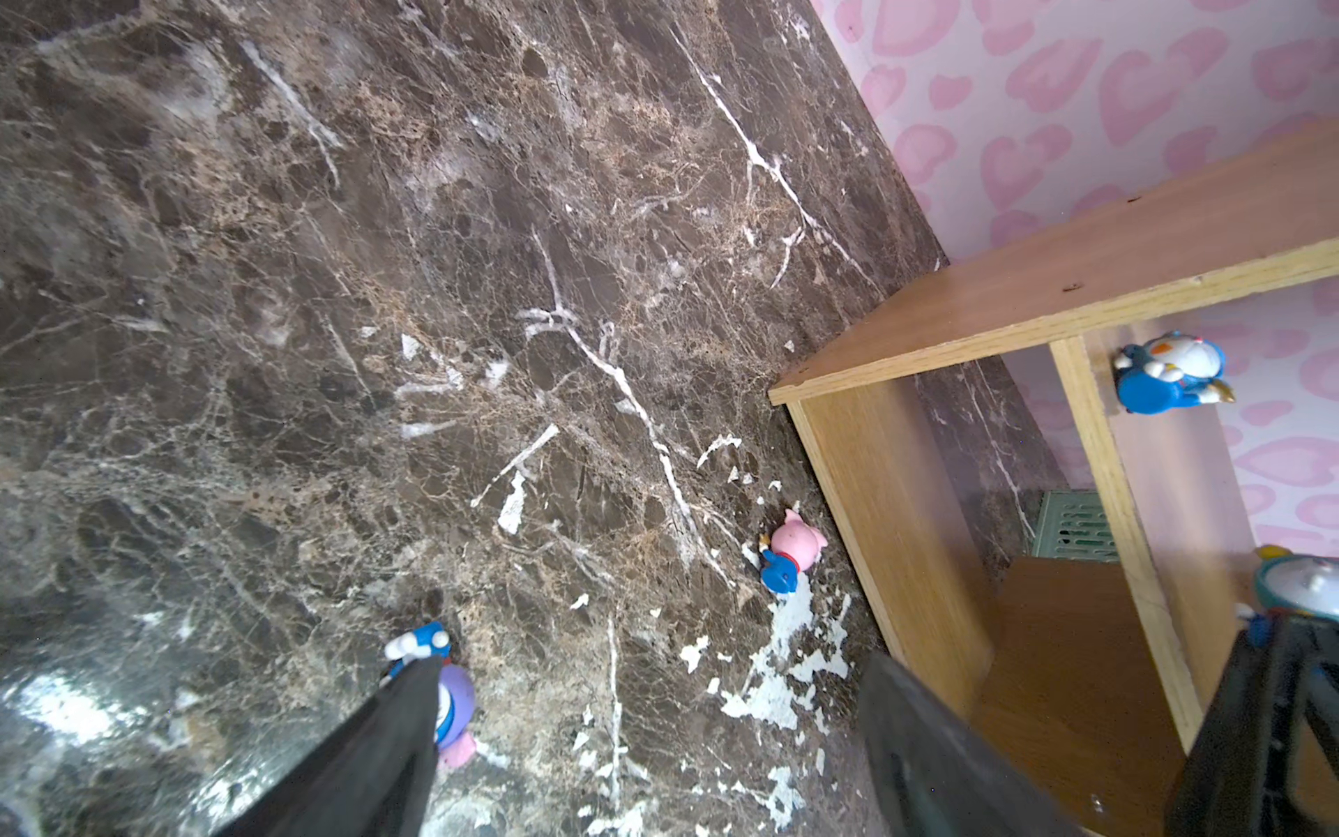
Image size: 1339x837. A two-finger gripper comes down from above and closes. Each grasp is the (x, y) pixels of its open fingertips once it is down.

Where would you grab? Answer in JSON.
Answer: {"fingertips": [[750, 511], [807, 588]]}

